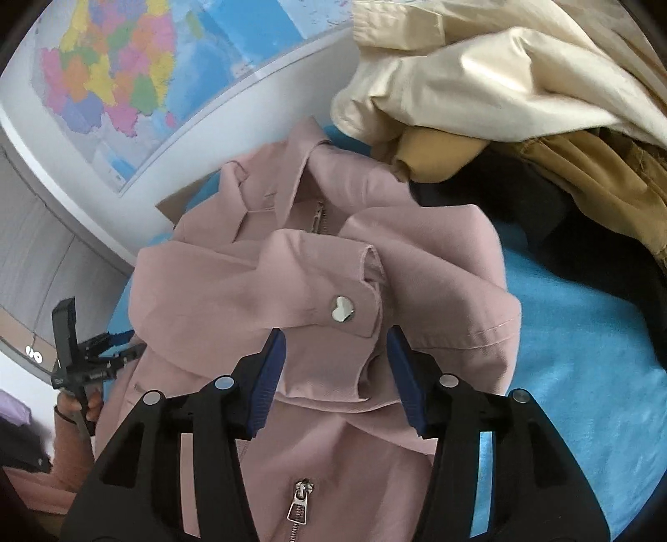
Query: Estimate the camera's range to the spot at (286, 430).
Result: 16.0cm
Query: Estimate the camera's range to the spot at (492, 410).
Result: 6.0cm
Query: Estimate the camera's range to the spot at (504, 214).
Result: 14.4cm
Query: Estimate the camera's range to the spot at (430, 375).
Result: 7.9cm
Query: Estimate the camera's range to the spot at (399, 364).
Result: 9.2cm
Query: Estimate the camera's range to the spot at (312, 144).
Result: 21.1cm
